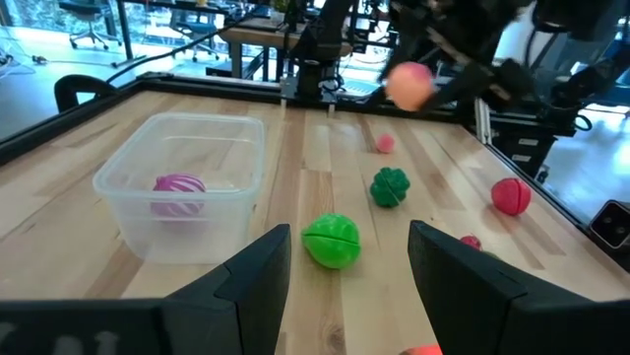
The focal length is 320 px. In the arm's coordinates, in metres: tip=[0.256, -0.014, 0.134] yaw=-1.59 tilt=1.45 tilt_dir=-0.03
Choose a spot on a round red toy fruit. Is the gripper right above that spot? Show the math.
Round red toy fruit: pixel (510, 195)
Where the gripper would land: below the picture
Offset right in the picture ≈ 0.255 m
Offset up in the picture ≈ 0.274 m
Picture right, in the arm's axes = (cos(yaw), sin(yaw)) = (cos(-1.59), sin(-1.59)) = (-0.019, -1.000)
Picture up, in the arm's axes = (-sin(yaw), cos(yaw)) = (1.000, -0.019)
Move = offset right · picture right + offset up · picture up = 0.255 · (-0.019, -1.000) + 0.274 · (1.000, -0.019) = (0.269, -0.260) m
Target = tip + move = (0.256, -0.014) + (0.269, -0.260) = (0.525, -0.274) m
Distance to move = √(0.269² + (-0.260)²) = 0.374 m
Lined up (within 0.02 m)? 0.374 ≥ 0.02, so no
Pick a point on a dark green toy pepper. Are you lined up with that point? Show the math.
Dark green toy pepper: pixel (389, 186)
Where the gripper would land: below the picture
Offset right in the picture ≈ 0.088 m
Offset up in the picture ≈ 0.253 m
Picture right, in the arm's axes = (cos(yaw), sin(yaw)) = (cos(-1.59), sin(-1.59)) = (-0.019, -1.000)
Picture up, in the arm's axes = (-sin(yaw), cos(yaw)) = (1.000, -0.019)
Move = offset right · picture right + offset up · picture up = 0.088 · (-0.019, -1.000) + 0.253 · (1.000, -0.019) = (0.251, -0.093) m
Target = tip + move = (0.256, -0.014) + (0.251, -0.093) = (0.507, -0.107) m
Distance to move = √(0.251² + (-0.093)²) = 0.268 m
Lined up (within 0.02 m)? 0.268 ≥ 0.02, so no
